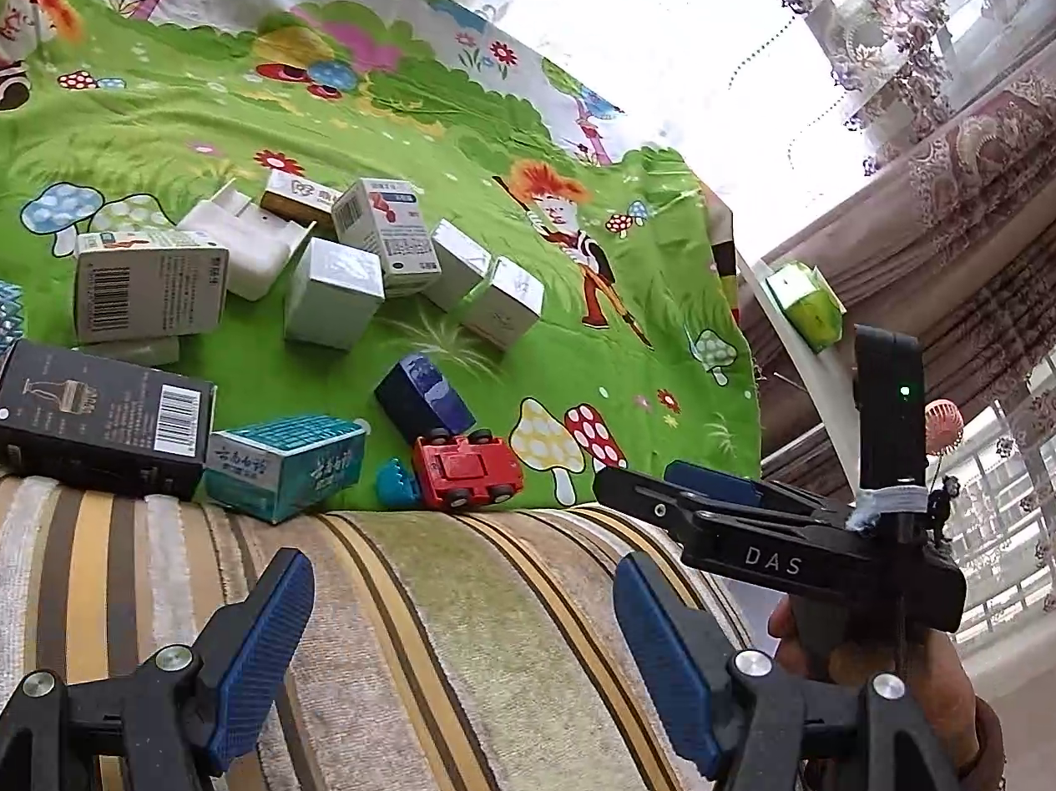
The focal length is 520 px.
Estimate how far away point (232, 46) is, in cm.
37.1
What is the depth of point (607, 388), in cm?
41.7
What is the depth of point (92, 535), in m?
0.11
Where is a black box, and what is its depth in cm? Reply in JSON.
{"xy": [83, 420], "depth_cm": 13.7}
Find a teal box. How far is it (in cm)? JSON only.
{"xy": [268, 469], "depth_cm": 15.5}
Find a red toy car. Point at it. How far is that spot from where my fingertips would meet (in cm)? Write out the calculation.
Where the fingertips would meet: pixel (459, 553), depth: about 13.1 cm
Red toy car: pixel (462, 473), depth: about 24.1 cm
Forward = object depth - fingertip depth = 24.1 - 13.1 = 11.0 cm
Right of the fingertips: about 0.1 cm
Down from the fingertips: about -0.9 cm
Distance = sqrt(forward^2 + right^2 + down^2) = sqrt(11.0^2 + 0.1^2 + (-0.9)^2) = 11.0 cm
